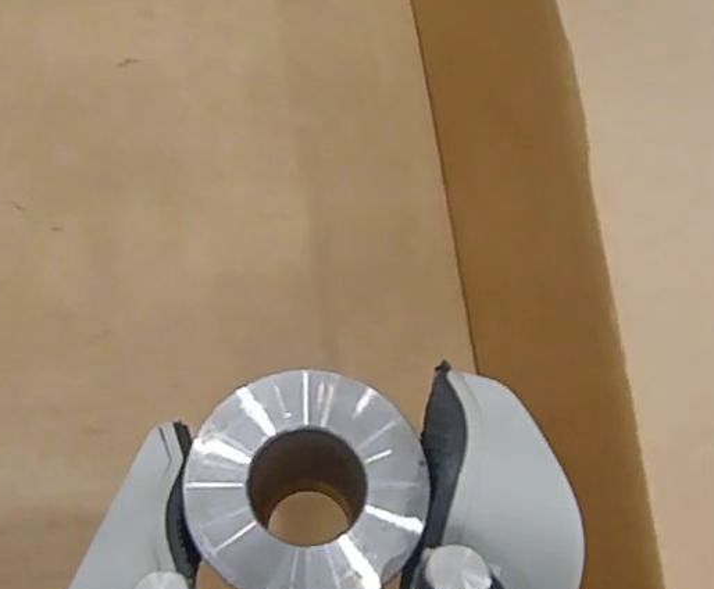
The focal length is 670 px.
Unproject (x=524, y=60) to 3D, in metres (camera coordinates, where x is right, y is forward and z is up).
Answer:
(0.041, 0.177, 0.057)

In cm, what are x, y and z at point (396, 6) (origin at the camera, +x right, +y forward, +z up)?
(1.2, 23.7, 9.4)

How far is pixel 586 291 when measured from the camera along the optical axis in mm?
154

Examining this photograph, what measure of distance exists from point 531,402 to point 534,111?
7.3 centimetres

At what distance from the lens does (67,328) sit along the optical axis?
7.48 inches

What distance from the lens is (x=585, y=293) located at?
154 millimetres

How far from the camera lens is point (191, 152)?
8.32 inches

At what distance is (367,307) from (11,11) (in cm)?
14.2

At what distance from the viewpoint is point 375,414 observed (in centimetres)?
11.2

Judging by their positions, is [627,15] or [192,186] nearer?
[627,15]

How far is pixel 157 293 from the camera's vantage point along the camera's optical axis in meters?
0.197

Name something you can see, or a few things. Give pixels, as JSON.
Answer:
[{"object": "metal ring", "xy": [361, 535]}]

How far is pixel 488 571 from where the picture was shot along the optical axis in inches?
3.34

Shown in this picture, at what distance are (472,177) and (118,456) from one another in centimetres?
13.0

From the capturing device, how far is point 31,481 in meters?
0.176

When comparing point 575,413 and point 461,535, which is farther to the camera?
point 575,413

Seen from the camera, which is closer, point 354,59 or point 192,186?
point 192,186

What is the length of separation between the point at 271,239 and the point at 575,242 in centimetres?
9.1
